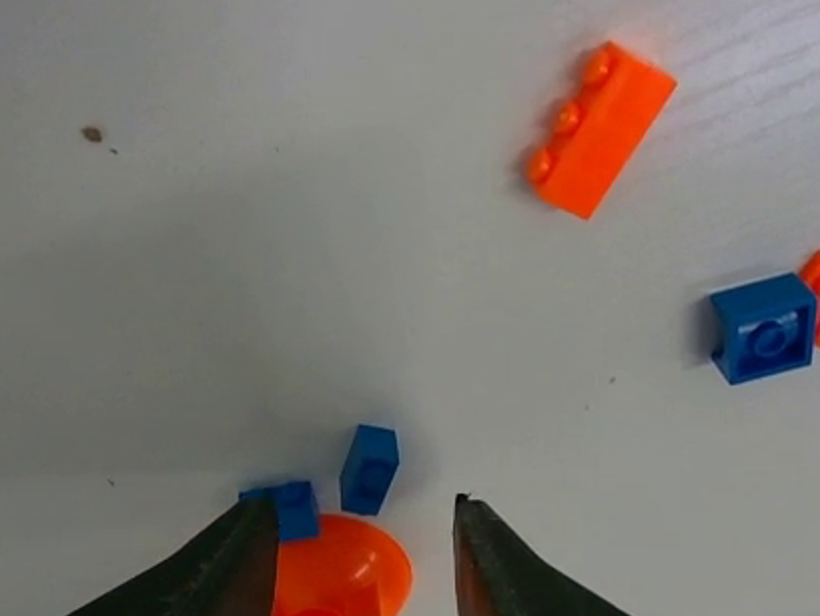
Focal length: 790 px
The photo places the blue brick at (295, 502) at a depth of 16.2 centimeters.
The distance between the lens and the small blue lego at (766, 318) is 14.1 centimeters.
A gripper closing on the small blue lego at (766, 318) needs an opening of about 1.7 centimeters.
